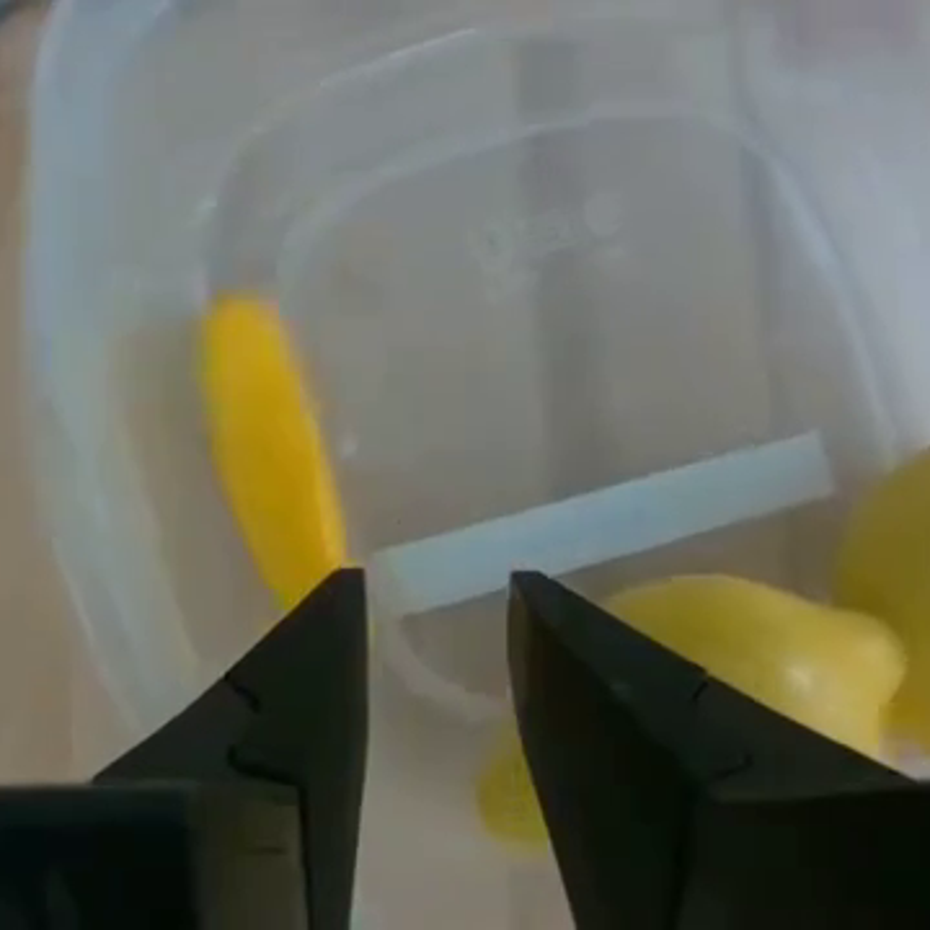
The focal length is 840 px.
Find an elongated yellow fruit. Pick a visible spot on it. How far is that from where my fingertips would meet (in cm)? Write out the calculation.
Where the fingertips would meet: at (459, 602), depth ≈ 10.9 cm
Elongated yellow fruit: at (259, 409), depth ≈ 13.3 cm
Ahead = object depth − fingertip depth = 13.3 − 10.9 = 2.4 cm
Right of the fingertips ≈ -2.9 cm
Down from the fingertips ≈ -2.6 cm
Straight-line distance = √(ahead² + right² + down²) = √(2.4² + (-2.9)² + (-2.6)²) = 4.6 cm
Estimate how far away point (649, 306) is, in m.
0.156
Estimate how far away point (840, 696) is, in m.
0.110
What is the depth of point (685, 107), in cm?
16.0
